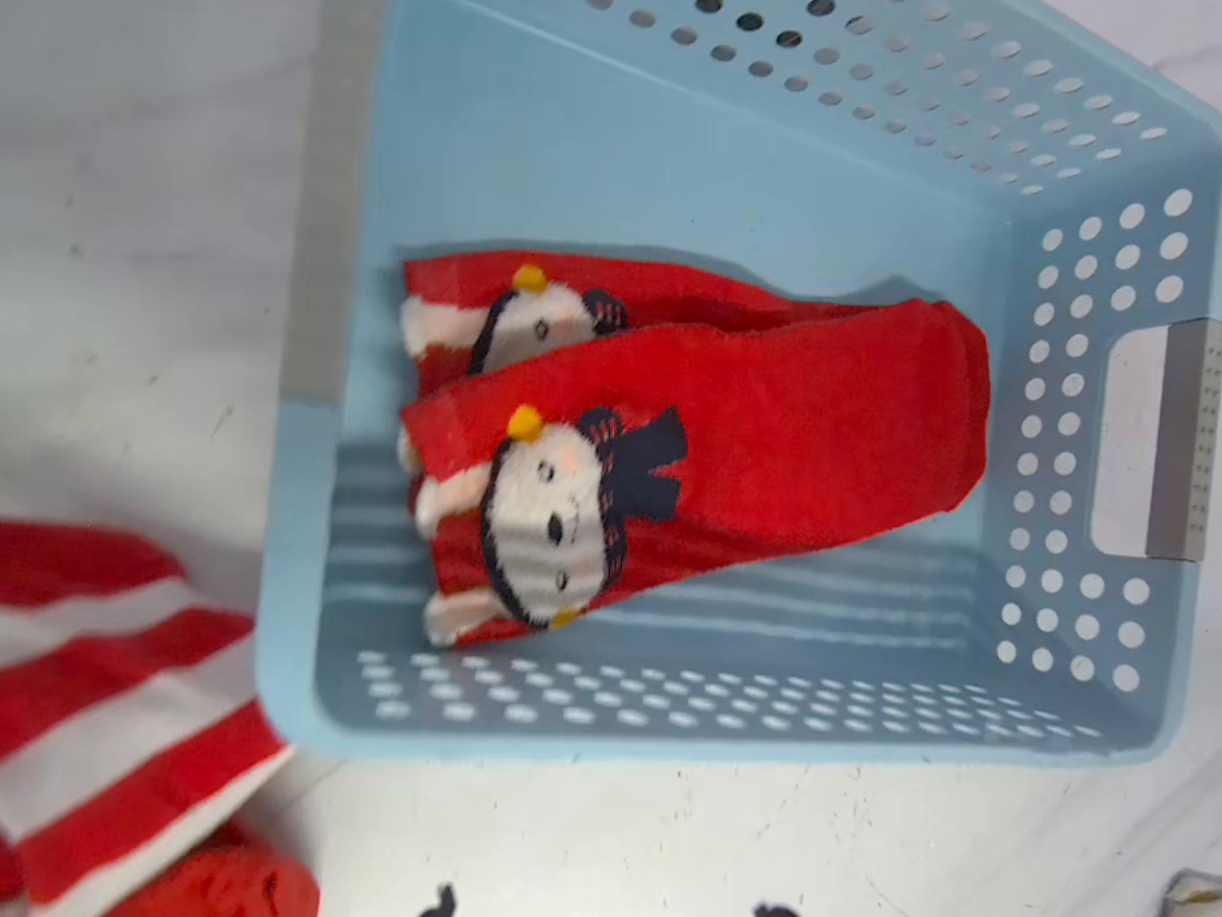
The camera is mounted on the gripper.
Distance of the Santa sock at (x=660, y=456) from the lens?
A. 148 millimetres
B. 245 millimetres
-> B
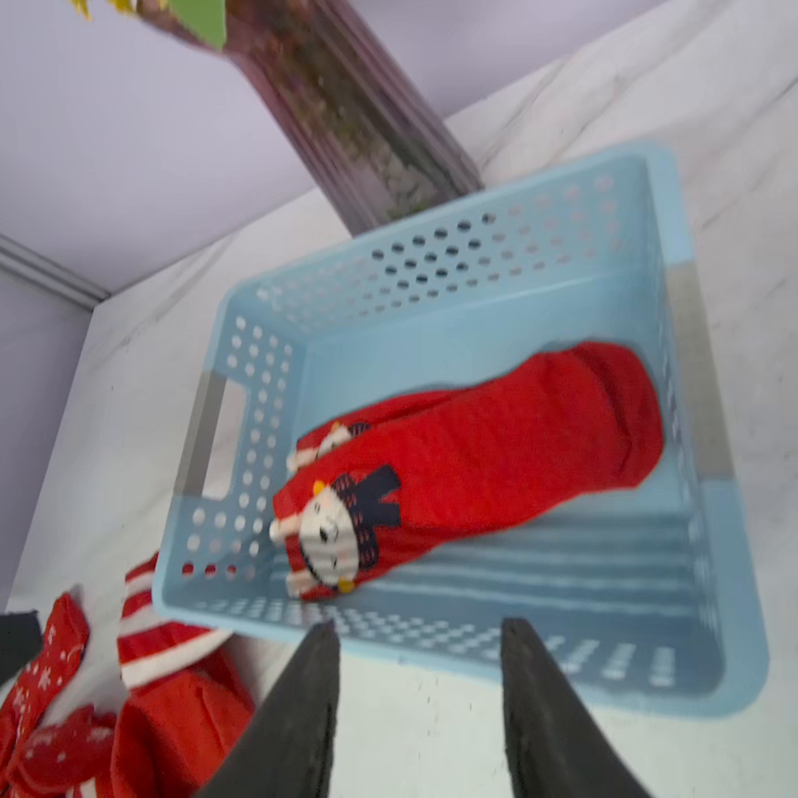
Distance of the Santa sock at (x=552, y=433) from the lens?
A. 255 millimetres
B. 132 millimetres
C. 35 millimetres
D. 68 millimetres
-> A
